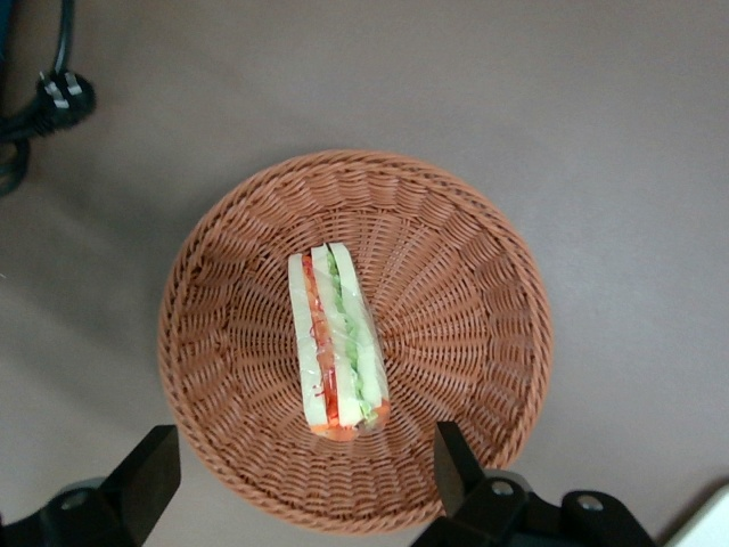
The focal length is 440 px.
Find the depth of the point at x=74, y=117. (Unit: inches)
13.7
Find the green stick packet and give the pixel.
Green stick packet not found.
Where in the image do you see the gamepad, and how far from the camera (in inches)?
Not in this picture.
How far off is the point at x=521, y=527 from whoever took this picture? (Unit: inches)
3.8
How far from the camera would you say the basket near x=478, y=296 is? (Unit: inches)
14.2
